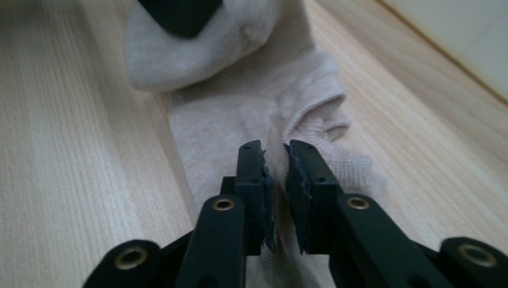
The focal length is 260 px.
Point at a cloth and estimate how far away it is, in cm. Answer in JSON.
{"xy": [246, 77], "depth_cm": 12.9}
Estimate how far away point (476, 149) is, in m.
0.13
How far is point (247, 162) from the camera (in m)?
0.08
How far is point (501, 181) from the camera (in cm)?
12.5
